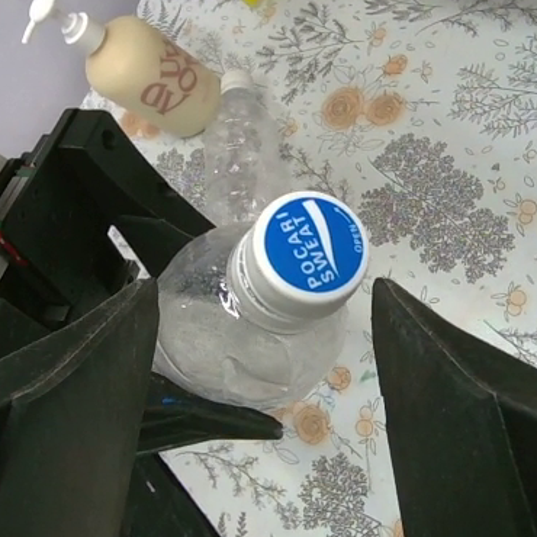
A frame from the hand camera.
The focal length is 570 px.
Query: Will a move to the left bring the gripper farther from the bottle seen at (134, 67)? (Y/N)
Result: N.
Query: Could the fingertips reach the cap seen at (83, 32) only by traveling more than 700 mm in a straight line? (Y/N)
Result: N.
